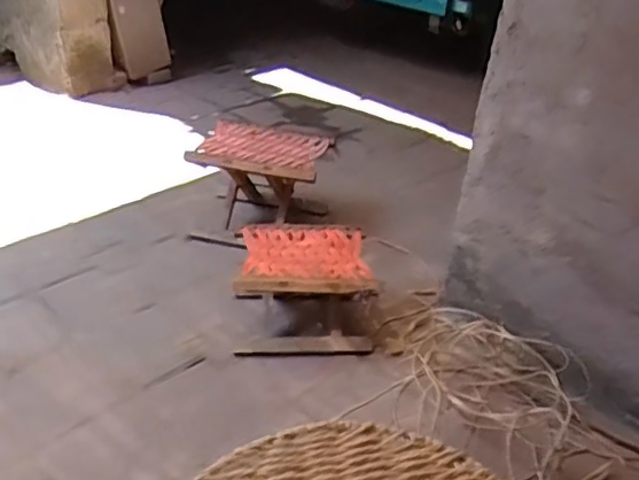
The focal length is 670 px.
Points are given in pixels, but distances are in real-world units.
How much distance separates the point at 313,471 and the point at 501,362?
105.9cm

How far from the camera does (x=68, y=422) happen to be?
1213 mm

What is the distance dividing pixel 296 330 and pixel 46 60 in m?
1.681

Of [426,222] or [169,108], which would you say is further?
[169,108]

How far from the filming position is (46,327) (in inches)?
56.10

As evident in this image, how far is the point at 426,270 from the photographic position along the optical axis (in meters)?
1.694

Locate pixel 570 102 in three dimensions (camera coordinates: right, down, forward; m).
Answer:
(0.433, -0.236, 1.160)

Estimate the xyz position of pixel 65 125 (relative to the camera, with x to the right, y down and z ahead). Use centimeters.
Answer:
(-90.0, -40.5, 239.1)

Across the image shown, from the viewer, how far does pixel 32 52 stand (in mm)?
2587

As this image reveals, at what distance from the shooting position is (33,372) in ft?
4.372

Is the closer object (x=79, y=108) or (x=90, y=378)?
(x=90, y=378)

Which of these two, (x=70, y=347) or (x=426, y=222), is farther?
(x=426, y=222)

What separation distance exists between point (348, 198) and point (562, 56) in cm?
94.8

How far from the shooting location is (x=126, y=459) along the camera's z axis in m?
1.132

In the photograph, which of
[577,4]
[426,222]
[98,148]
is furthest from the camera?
[98,148]

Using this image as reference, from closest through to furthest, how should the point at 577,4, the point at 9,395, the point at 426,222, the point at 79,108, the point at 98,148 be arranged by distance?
the point at 577,4, the point at 9,395, the point at 426,222, the point at 98,148, the point at 79,108

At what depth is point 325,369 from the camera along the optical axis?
1.346 meters

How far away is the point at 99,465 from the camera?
1116mm

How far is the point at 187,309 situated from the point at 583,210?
33.88 inches

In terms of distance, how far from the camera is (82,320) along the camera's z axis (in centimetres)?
136.7

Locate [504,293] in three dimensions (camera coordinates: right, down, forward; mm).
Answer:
(393, 114, 1433)

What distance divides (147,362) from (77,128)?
51.52 inches

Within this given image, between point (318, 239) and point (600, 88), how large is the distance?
62.2 centimetres
